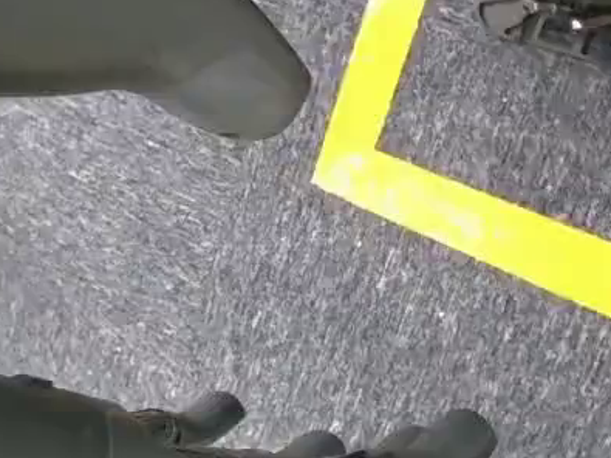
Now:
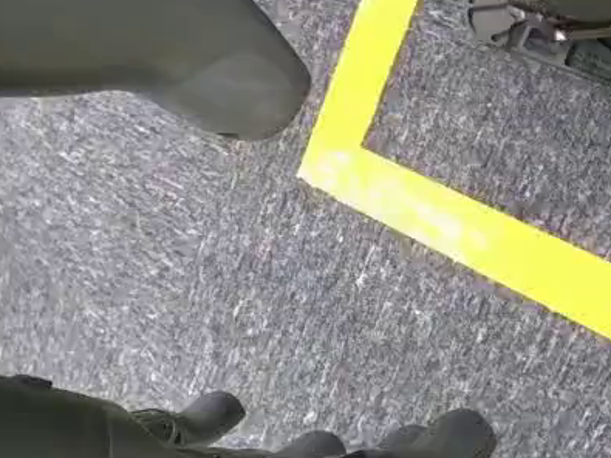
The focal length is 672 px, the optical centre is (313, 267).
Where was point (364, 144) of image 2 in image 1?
[378, 147]
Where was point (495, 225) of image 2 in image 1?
[517, 221]
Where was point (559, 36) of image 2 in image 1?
[575, 24]
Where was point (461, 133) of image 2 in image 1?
[478, 130]
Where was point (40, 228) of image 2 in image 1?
[53, 248]
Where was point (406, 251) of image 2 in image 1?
[426, 253]
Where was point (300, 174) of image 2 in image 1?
[315, 180]
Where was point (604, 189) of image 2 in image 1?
out of view
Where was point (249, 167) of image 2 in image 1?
[262, 176]
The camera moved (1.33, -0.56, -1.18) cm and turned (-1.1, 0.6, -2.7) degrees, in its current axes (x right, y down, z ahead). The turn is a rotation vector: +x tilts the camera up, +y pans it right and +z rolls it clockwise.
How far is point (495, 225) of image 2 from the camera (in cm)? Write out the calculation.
In image 1: (517, 221)
Lens distortion: small
Corrected for the turn = (517, 221) rotated by (1.1, -0.6, 2.7) degrees = (512, 218)
Parallax in x = 512 - 495 = 17 px
Pixels from centre = 512 - 313 = 199 px
Depth = (focal length * move right - pixels from centre * move ahead) / parallax = (672 * 1.33 - 199 * (-1.18)) / 17 = (893.76 - (-234.82)) / 17 = 1128.58 / 17 = 66.4 cm
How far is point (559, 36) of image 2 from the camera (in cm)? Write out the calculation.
In image 1: (575, 24)
Lens distortion: small
Corrected for the turn = (575, 24) rotated by (1.1, -0.6, 2.7) degrees = (580, 23)
Parallax in x = 580 - 559 = 21 px
Pixels from centre = 580 - 313 = 267 px
Depth = (focal length * move right - pixels from centre * move ahead) / parallax = (672 * 1.33 - 267 * (-1.18)) / 21 = (893.76 - (-315.06)) / 21 = 1208.82 / 21 = 57.6 cm
